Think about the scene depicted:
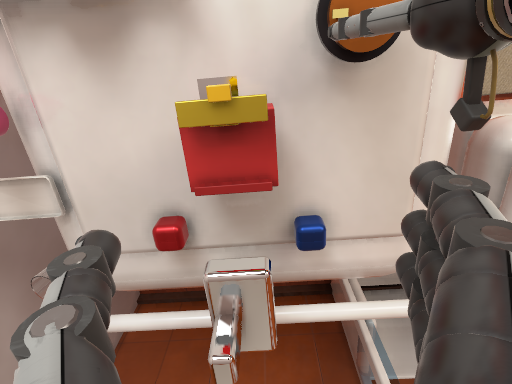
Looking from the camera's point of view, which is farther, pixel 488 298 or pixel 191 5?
pixel 191 5

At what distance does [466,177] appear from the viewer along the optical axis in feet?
0.327

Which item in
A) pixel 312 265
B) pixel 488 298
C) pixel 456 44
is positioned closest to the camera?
pixel 488 298

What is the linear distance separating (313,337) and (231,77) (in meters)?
1.439

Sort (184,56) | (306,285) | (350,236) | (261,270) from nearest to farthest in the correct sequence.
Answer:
(261,270)
(184,56)
(350,236)
(306,285)

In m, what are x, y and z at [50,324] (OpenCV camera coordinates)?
(-0.057, 0.037, 0.080)

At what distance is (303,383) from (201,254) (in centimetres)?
103.2

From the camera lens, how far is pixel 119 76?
0.483 m

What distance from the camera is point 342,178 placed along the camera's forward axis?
1.812ft

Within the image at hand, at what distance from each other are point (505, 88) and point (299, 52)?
1.383 m

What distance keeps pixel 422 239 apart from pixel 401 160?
484 millimetres

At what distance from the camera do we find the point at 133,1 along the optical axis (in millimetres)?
439

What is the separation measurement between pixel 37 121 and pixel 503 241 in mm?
668

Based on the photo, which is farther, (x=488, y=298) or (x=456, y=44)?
(x=456, y=44)

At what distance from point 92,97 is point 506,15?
1.790ft

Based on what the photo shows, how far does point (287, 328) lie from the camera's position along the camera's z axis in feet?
5.136

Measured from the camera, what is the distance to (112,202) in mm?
580

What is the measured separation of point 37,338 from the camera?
76 mm

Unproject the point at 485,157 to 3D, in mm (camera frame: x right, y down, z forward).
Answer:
(748, -112, 933)

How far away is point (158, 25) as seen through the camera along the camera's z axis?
45.1 cm

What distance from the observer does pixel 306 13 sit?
442 mm

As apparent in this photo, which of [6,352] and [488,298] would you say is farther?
[6,352]

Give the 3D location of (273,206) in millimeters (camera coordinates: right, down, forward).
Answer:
(35, 29, 579)
